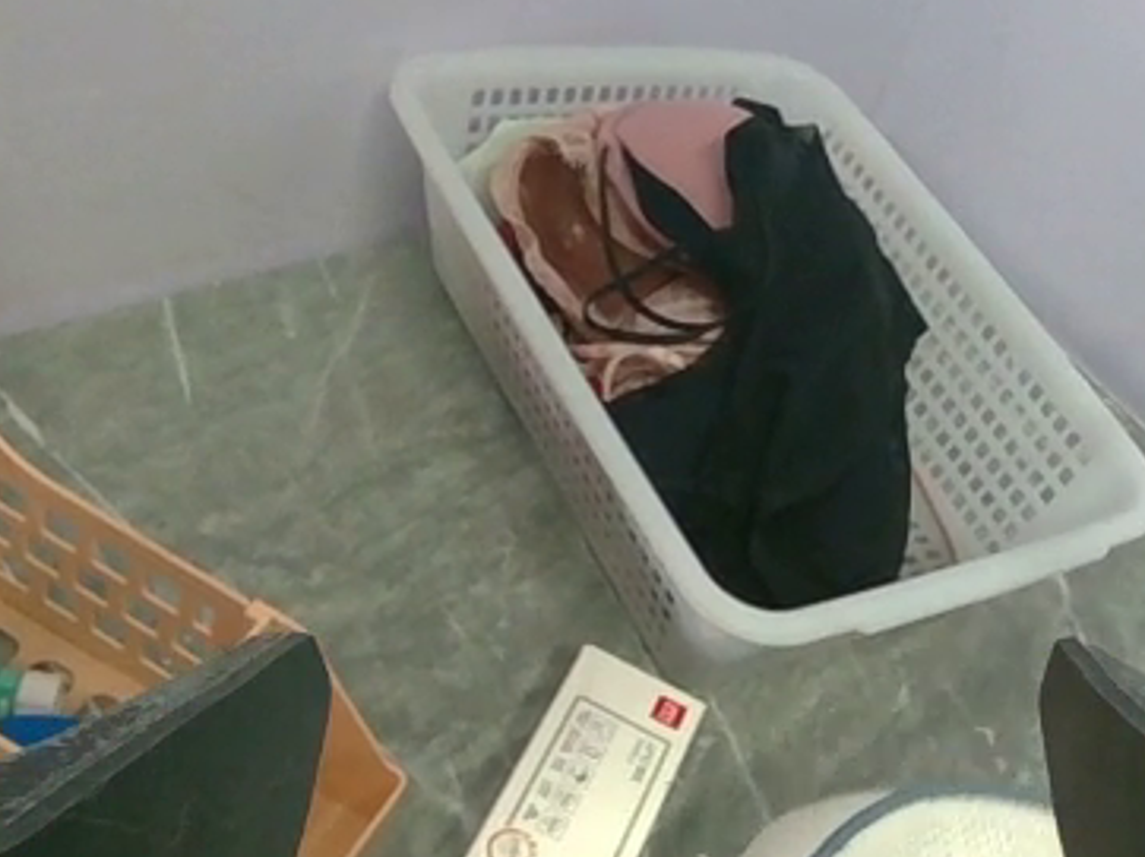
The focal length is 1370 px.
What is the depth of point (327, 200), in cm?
67.2
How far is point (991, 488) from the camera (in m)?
0.689
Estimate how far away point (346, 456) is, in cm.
61.1
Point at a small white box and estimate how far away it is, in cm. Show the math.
Pixel: (564, 833)
Edges: (513, 768), (646, 835)
Span in pixels = √((646 - 513)² + (835 - 768)²) = 149 px
True span ≈ 5.5 cm
Distance = focal length × true span / span in pixels = 1370 × 5.5 / 149 = 50.6 cm
